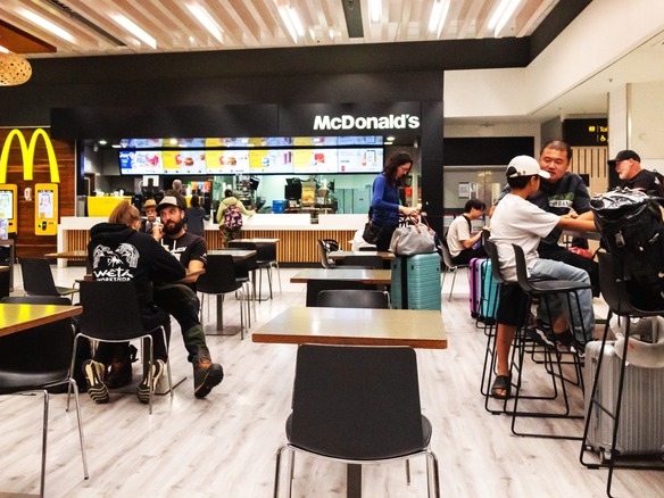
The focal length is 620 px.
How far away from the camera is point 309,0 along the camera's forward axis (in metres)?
9.32

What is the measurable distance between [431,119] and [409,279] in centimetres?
748

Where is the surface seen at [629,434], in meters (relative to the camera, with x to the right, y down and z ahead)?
(1.42, 0.89, 3.09)

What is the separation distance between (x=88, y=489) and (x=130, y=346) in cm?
180

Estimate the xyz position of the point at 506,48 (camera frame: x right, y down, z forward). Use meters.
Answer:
(3.48, -4.02, 12.76)

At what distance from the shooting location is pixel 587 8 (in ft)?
29.6

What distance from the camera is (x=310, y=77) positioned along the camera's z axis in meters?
13.0

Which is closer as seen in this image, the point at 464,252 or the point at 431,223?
the point at 464,252

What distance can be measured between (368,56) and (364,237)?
309 inches

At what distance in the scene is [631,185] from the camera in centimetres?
590

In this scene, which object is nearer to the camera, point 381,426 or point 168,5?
point 381,426

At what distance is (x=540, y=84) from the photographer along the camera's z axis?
1156cm

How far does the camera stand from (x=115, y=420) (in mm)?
3689

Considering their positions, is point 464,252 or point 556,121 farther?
point 556,121

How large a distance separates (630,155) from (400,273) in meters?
2.35

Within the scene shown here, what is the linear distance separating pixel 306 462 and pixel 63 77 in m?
12.8

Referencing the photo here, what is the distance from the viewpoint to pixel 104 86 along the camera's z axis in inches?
523

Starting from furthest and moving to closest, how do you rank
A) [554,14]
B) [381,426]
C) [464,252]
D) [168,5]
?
1. [554,14]
2. [168,5]
3. [464,252]
4. [381,426]

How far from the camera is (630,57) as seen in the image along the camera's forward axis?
8039 millimetres

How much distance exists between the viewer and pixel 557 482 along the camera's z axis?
114 inches

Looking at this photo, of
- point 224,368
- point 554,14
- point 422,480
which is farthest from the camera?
point 554,14

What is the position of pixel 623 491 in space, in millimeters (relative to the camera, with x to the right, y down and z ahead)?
(1265, 1057, 2810)

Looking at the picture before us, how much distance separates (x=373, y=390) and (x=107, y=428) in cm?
232
